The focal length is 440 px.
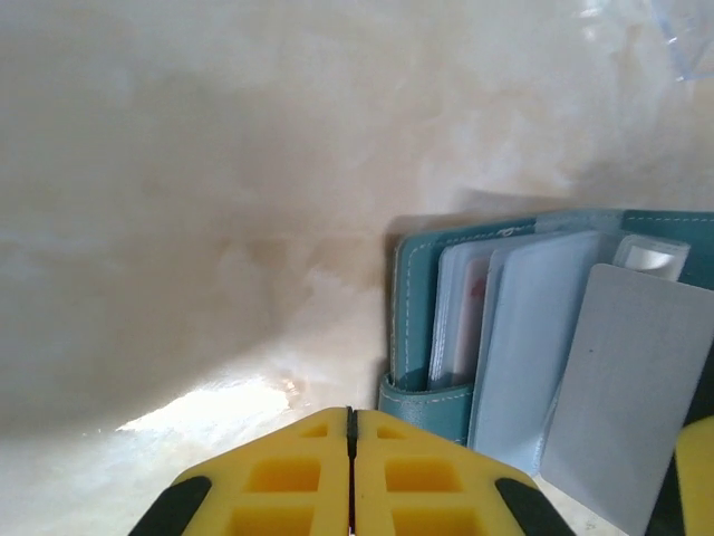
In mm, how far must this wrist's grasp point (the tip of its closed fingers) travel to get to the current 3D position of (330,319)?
33

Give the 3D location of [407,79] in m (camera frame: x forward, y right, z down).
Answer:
(0.112, 0.015, -0.049)

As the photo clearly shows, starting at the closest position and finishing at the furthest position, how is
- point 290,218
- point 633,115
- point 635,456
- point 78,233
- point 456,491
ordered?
point 456,491
point 78,233
point 290,218
point 635,456
point 633,115

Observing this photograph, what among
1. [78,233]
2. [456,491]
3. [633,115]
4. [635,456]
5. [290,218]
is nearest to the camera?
[456,491]

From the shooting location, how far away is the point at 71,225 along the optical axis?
8.2 cm

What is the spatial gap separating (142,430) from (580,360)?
0.131 m

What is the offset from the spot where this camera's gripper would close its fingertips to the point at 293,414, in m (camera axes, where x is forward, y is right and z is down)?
(0.025, -0.016, 0.005)

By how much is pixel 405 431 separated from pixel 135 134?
76mm

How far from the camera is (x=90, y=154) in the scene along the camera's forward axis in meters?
0.081

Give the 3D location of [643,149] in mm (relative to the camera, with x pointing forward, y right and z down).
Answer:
(174, 118, -49)

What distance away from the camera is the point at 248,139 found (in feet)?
0.313

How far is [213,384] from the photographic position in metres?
0.105

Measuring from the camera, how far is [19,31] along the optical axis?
72mm

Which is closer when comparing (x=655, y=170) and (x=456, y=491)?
(x=456, y=491)

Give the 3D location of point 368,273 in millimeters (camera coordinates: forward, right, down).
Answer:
(120, 5, 0)

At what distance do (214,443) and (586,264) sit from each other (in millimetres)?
123

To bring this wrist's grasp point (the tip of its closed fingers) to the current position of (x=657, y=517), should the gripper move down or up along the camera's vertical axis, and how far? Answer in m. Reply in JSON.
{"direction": "down", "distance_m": 0.038}

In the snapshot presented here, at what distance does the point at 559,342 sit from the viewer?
5.57 inches

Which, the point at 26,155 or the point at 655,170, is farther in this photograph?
the point at 655,170

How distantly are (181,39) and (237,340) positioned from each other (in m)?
0.065

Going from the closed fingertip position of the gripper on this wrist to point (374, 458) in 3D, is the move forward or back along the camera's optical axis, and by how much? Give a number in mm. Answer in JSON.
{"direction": "back", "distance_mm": 24}

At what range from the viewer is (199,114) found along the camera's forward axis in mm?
89

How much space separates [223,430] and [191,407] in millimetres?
11

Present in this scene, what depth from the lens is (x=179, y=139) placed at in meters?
0.088

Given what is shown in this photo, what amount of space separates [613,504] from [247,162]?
15.1 cm

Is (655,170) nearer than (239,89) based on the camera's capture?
No

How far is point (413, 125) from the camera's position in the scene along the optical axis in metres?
0.116
